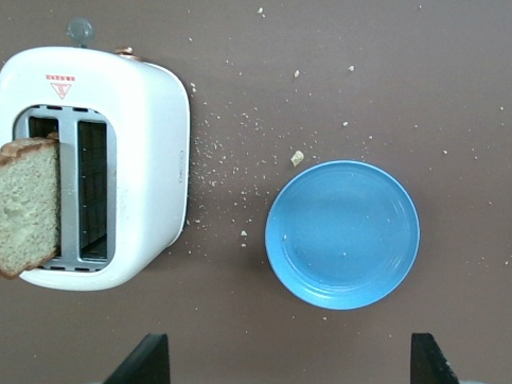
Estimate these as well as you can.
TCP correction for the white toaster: left by 5.8 inches / up by 3.0 inches
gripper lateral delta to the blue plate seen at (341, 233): right by 1.7 inches
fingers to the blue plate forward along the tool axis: 14.9 inches
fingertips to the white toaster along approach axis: 8.5 inches
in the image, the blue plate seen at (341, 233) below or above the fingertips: above
